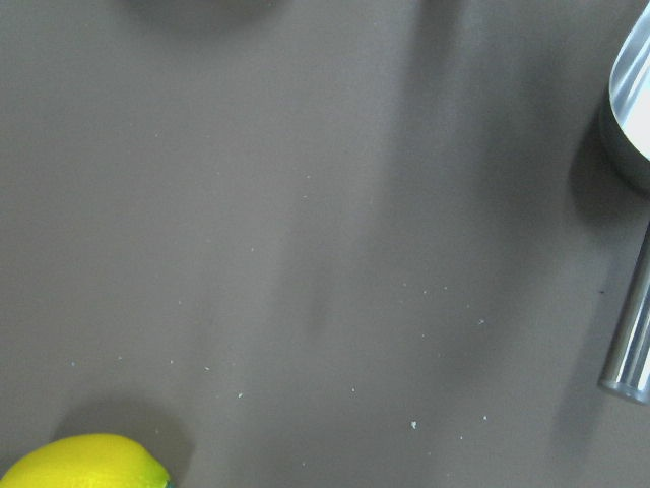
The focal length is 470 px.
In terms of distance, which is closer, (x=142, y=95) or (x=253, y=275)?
(x=253, y=275)

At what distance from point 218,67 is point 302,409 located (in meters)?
0.214

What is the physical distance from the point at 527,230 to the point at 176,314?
0.680ft

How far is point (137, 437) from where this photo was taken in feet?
0.899

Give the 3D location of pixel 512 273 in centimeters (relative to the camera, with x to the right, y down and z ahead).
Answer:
(10.1, 1.7, 25.6)

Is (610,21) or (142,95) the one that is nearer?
(610,21)

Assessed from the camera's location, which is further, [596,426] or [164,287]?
[164,287]

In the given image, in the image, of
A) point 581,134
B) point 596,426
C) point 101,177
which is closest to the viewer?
point 596,426

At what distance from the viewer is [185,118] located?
0.296 m

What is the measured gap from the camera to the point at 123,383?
0.279m

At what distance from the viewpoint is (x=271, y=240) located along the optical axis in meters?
0.277

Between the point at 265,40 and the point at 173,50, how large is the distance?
6.1 cm

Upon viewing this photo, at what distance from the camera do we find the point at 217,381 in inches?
10.68

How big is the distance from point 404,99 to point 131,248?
7.43 inches

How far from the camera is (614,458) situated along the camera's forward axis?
0.777 feet

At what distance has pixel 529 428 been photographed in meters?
0.244

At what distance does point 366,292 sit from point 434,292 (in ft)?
0.124

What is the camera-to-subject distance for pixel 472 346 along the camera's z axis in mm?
254

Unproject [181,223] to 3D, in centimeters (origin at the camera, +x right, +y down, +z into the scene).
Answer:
(-8.9, -1.2, 28.7)

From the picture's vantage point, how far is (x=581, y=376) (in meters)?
0.244

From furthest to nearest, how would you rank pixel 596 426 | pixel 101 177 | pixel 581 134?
pixel 101 177 > pixel 581 134 > pixel 596 426

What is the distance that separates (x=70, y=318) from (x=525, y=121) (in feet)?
0.968

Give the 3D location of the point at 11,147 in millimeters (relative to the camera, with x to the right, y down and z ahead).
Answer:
(-209, -63, 311)
